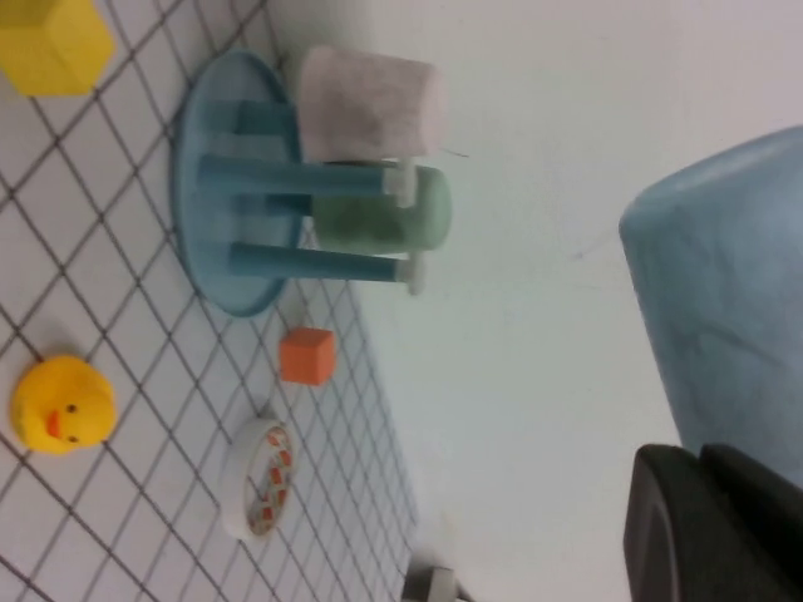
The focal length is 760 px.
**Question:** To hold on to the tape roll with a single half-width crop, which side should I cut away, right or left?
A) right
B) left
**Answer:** A

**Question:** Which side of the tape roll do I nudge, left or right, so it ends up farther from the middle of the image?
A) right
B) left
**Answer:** A

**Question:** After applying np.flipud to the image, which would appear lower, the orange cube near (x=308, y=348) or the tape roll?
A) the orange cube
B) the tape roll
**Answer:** A

